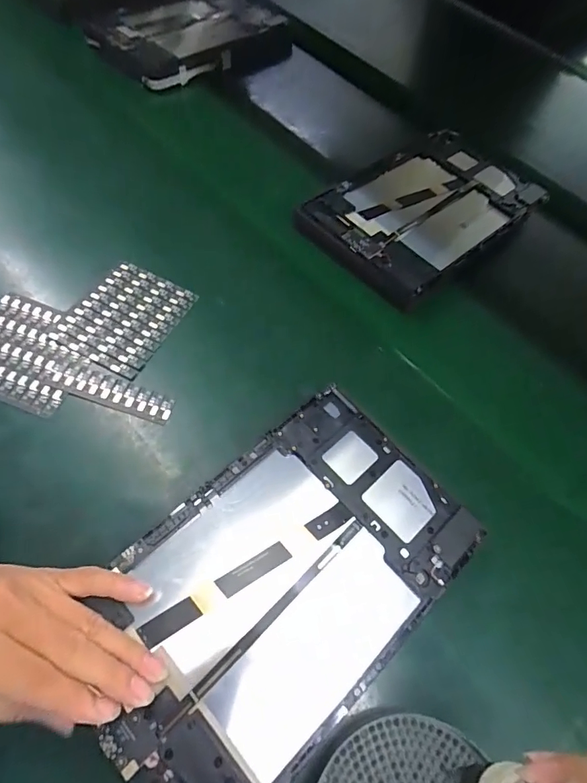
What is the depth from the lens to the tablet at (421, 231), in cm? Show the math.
Opposite edges: (295, 225), (547, 195)
Physical size across the view: about 26.3 cm
Size in pixels = sqrt((547 - 295)^2 + (225 - 195)^2) = 254 px
Focal length: about 450 px
Distance = focal length * physical size / size in pixels = 450 * 26.3 / 254 = 46.6 cm
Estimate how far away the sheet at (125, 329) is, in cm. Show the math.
Opposite edges: (156, 275), (88, 360)
Physical size across the view: about 9.1 cm
Size in pixels = sqrt((156 - 88)^2 + (360 - 275)^2) = 109 px
Distance = focal length * physical size / size in pixels = 450 * 9.1 / 109 = 37.6 cm
